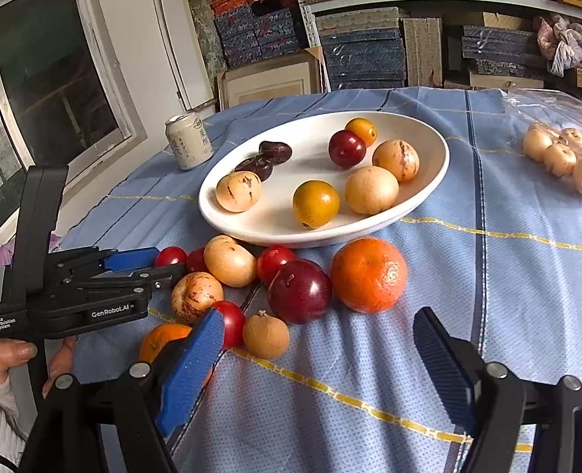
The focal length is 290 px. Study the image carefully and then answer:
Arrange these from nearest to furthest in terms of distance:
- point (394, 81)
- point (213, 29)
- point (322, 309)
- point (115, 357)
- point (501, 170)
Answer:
1. point (322, 309)
2. point (115, 357)
3. point (501, 170)
4. point (394, 81)
5. point (213, 29)

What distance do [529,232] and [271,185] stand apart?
0.862 ft

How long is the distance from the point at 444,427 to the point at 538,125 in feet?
1.166

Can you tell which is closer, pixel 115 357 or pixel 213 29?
pixel 115 357

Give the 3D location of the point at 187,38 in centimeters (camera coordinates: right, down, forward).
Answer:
(-61.0, -110.5, 127.8)

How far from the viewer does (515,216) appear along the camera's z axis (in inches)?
7.57

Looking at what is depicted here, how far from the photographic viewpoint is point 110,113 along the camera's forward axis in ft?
3.886

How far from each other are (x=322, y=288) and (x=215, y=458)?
12.1 centimetres

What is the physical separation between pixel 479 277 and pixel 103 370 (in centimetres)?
30.1

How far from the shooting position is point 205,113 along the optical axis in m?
1.553

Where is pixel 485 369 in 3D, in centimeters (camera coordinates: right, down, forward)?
(5.6, 4.0, 6.4)

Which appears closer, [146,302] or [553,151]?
[146,302]

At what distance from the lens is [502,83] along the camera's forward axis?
32.99 inches

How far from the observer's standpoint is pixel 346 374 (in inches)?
5.78

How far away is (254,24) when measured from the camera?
4.220 ft

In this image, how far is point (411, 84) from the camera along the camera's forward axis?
1.117 meters

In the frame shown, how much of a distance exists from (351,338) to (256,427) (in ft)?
0.255

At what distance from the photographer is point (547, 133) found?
22.4 centimetres

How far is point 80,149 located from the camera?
112.3cm

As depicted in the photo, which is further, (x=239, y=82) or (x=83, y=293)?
(x=239, y=82)

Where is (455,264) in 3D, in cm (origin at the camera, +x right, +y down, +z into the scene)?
(11.6, 2.0, 18.0)

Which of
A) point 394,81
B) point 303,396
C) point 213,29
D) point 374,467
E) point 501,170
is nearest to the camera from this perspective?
point 374,467

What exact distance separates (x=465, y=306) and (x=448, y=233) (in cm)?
7.0
